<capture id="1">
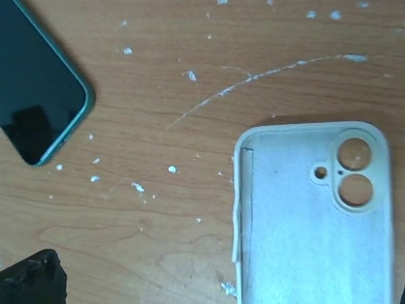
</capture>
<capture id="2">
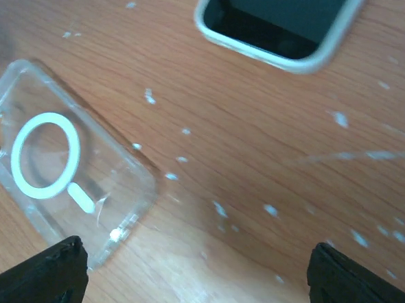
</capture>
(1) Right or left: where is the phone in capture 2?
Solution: right
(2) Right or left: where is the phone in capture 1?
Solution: left
